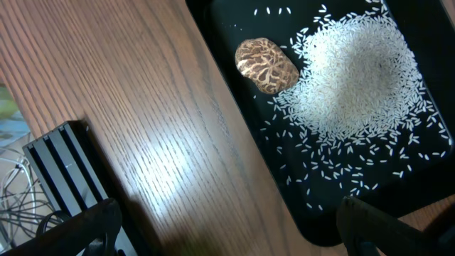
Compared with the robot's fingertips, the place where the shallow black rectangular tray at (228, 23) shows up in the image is higher.
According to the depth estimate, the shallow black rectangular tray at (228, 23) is 237mm from the camera.
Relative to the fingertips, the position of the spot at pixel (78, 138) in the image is higher.
